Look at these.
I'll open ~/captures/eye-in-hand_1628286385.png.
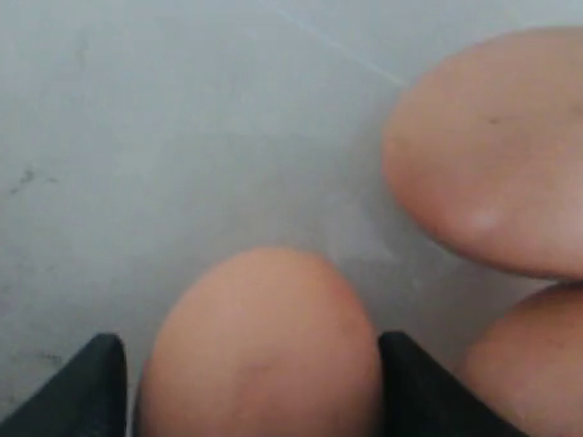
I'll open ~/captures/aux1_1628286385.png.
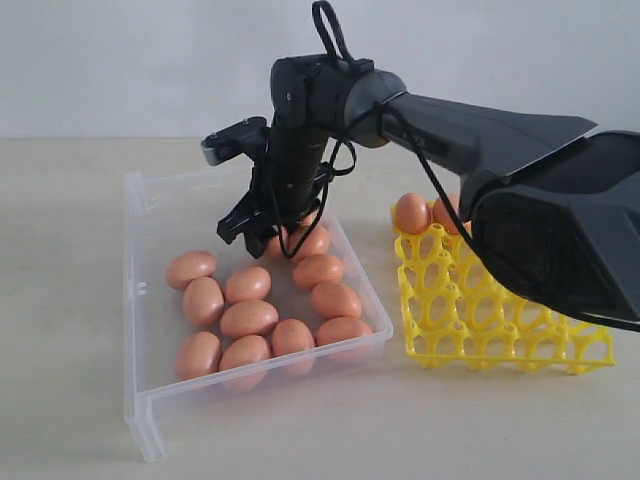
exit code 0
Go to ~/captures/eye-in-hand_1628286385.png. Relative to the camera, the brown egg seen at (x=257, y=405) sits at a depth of 3.8 inches.
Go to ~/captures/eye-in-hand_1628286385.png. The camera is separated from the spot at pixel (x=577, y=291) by 4.2 inches.
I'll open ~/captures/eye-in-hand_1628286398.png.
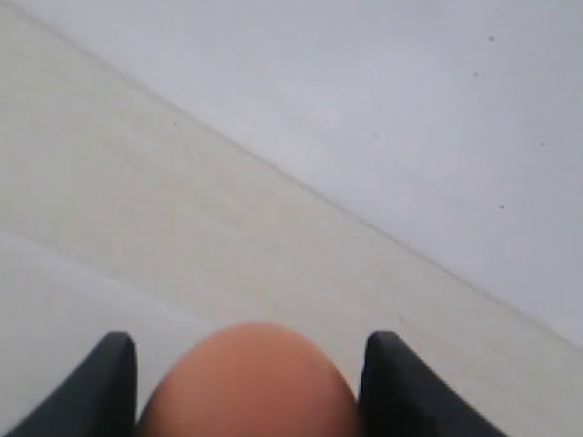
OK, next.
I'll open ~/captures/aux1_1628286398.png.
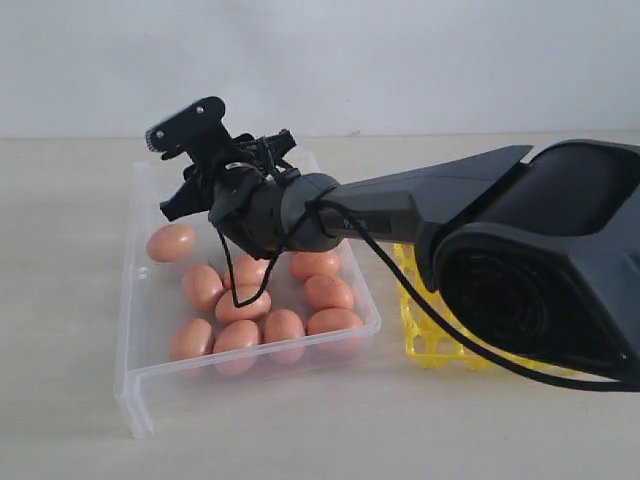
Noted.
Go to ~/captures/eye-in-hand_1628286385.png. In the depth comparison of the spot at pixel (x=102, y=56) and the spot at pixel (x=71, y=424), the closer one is the spot at pixel (x=71, y=424).
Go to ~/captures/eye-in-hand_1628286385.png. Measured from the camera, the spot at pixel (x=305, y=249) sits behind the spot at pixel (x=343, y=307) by 1.2 inches.
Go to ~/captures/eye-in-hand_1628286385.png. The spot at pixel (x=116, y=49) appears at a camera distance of 5.4 inches.
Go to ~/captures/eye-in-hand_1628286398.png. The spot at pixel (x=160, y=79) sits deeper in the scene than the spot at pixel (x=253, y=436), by 10.6 inches.
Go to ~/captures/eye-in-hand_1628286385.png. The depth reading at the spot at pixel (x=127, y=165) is 5.4 inches.
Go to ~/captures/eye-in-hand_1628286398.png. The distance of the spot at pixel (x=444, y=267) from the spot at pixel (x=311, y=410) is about 10.4 inches.
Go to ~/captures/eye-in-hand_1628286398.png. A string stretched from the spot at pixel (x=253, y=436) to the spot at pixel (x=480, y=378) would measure 9.2 inches.
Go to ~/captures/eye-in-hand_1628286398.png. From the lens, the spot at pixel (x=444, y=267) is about 13.9 inches away.
